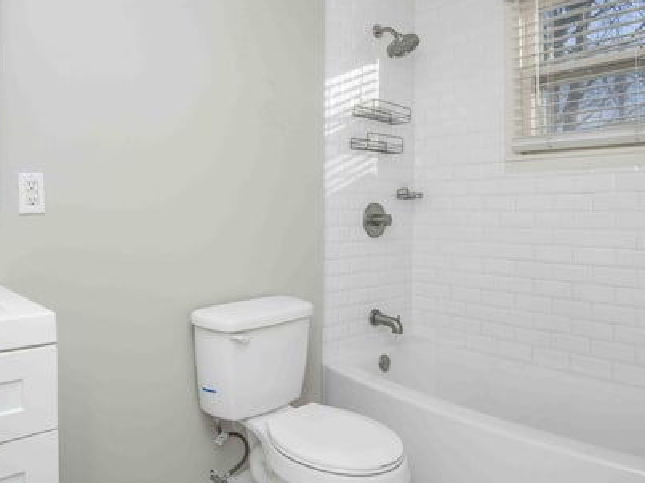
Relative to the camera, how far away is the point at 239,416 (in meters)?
1.72

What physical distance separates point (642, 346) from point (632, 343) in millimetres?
33

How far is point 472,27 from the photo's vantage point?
265cm

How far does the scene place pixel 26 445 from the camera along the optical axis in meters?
0.99

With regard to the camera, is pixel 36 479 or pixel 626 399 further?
pixel 626 399

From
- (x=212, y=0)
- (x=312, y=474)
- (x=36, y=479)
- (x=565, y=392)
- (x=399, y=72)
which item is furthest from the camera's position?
(x=399, y=72)

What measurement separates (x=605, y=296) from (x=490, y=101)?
107 cm

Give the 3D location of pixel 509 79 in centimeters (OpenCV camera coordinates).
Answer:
(90, -80, 253)

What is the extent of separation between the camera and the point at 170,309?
68.5 inches

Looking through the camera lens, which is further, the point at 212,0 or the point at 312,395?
the point at 312,395

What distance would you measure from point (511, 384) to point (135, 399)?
5.71 ft

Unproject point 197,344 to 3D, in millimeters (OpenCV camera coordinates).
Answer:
(-476, 389, 1759)

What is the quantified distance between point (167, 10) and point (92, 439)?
154 cm

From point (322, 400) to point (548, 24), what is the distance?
210 centimetres

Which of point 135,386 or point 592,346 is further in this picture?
point 592,346

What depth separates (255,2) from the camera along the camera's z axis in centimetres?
200

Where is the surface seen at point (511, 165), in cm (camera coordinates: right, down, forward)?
(91, -38, 253)

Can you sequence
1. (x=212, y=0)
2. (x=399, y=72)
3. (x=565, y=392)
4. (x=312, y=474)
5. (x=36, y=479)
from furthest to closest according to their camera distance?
(x=399, y=72), (x=565, y=392), (x=212, y=0), (x=312, y=474), (x=36, y=479)

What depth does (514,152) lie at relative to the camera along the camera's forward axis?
2.53 metres

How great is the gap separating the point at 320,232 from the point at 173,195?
81cm

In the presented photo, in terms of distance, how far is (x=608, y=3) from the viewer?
7.53 ft

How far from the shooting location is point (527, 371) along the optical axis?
2.39 m

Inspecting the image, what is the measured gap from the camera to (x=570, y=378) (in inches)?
90.4
